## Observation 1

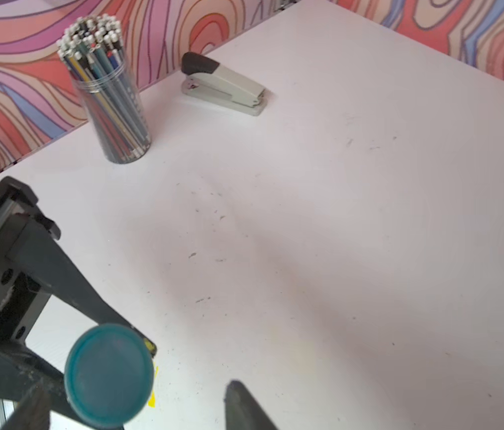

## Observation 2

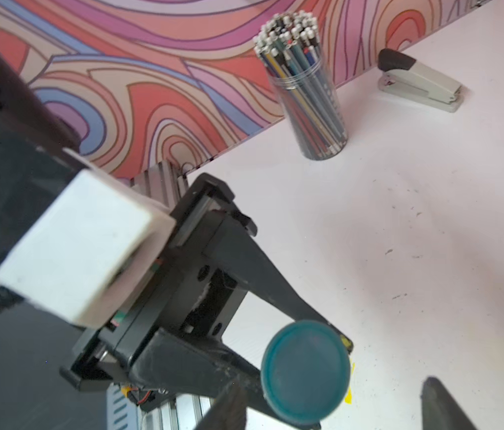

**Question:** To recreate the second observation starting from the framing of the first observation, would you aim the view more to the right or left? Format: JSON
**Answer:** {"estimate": "left"}

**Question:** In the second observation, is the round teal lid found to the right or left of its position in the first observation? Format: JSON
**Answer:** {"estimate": "right"}

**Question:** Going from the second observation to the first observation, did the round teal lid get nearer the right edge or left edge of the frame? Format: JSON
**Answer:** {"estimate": "left edge"}

